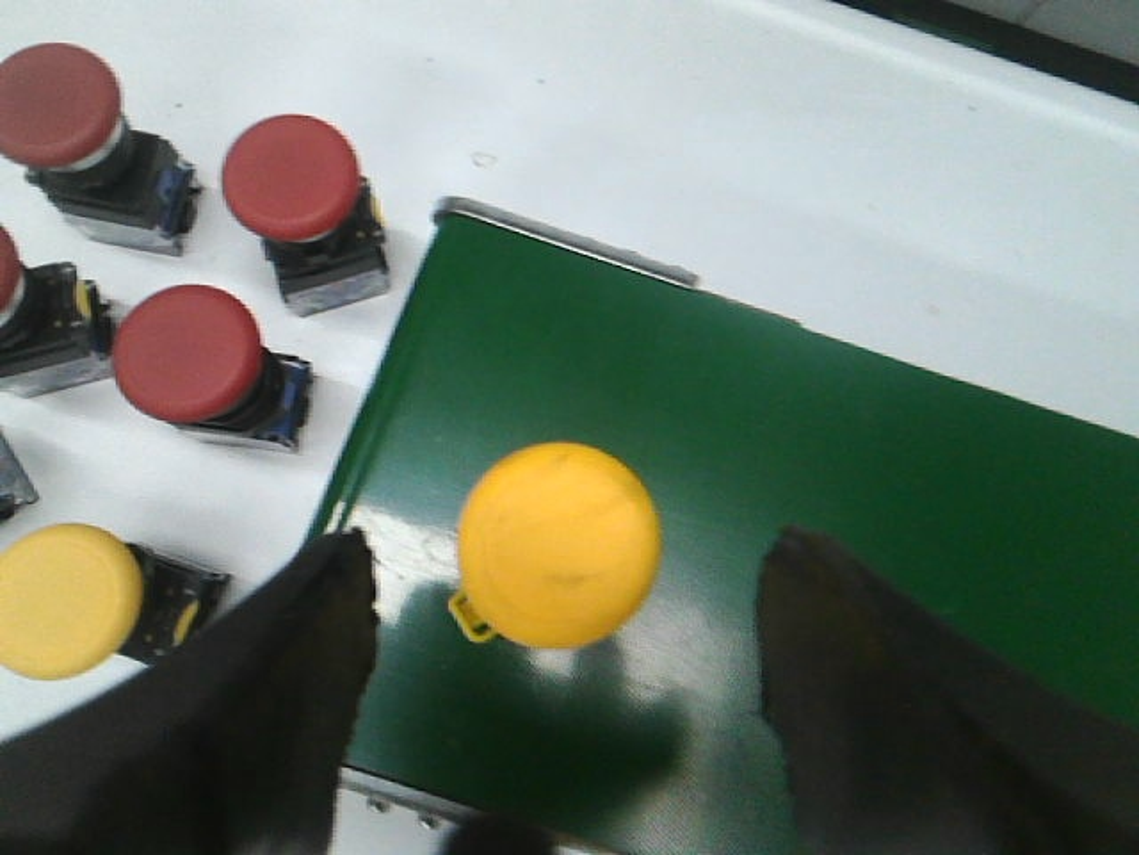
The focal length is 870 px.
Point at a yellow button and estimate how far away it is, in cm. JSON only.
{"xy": [68, 578], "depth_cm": 21.6}
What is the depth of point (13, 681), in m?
0.280
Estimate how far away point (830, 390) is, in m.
0.249
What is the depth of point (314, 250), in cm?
26.5
